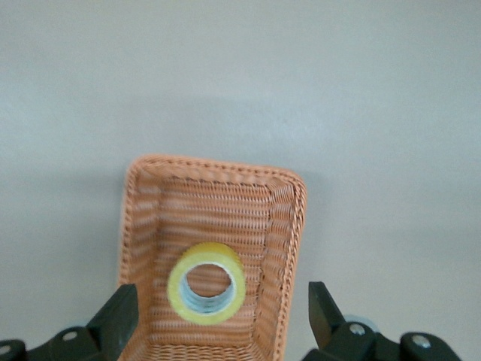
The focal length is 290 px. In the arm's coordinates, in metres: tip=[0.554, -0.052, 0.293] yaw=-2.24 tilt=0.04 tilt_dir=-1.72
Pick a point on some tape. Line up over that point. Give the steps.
Tape: pixel (201, 310)
Going straight down, the gripper lands at: (227, 202)
Error right in the picture ≈ -0.042 m
Error up in the picture ≈ -0.153 m
Picture right, in the arm's axes = (cos(yaw), sin(yaw)) = (cos(-2.24), sin(-2.24)) = (-0.620, -0.784)
Picture up, in the arm's axes = (-sin(yaw), cos(yaw)) = (0.784, -0.620)
Move = error right × picture right + error up × picture up = -0.042 × (-0.620, -0.784) + (-0.153) × (0.784, -0.620) = (-0.094, 0.128) m
Target = tip + move = (0.554, -0.052) + (-0.094, 0.128) = (0.460, 0.076) m
Distance to move = √((-0.094)² + 0.128²) = 0.159 m
Lined up already (within 0.02 m)? 0.159 ≥ 0.02, so no
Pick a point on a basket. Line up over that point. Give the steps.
Basket: pixel (184, 202)
Going straight down, the gripper lands at: (227, 202)
Error right in the picture ≈ -0.065 m
Error up in the picture ≈ 0.002 m
Picture right, in the arm's axes = (cos(yaw), sin(yaw)) = (cos(-2.24), sin(-2.24)) = (-0.620, -0.784)
Picture up, in the arm's axes = (-sin(yaw), cos(yaw)) = (0.784, -0.620)
Move = error right × picture right + error up × picture up = -0.065 × (-0.620, -0.784) + 0.002 × (0.784, -0.620) = (0.042, 0.050) m
Target = tip + move = (0.554, -0.052) + (0.042, 0.050) = (0.596, -0.002) m
Distance to move = √(0.042² + 0.050²) = 0.065 m
Lined up already (within 0.02 m)? 0.065 ≥ 0.02, so no
